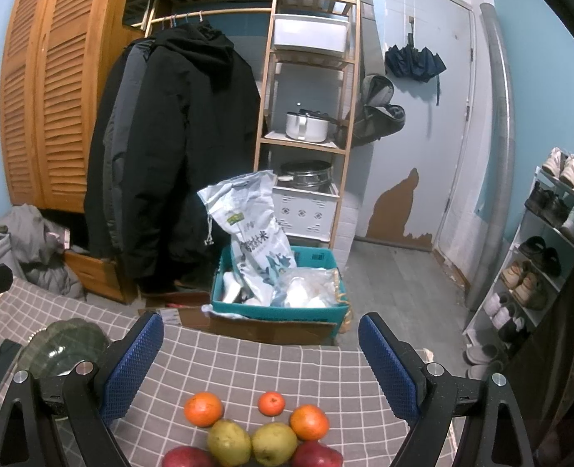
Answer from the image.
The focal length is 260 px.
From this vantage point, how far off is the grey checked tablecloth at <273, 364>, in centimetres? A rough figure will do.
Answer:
The estimated depth of the grey checked tablecloth at <273, 364> from the camera is 43 cm.
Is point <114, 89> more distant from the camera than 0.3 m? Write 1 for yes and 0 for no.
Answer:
1
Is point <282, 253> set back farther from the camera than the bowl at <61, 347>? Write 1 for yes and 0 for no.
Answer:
1
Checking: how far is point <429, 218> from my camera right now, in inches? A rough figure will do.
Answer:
The range from the camera to point <429, 218> is 66 in.
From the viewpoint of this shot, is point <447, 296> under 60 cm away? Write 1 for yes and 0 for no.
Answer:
0
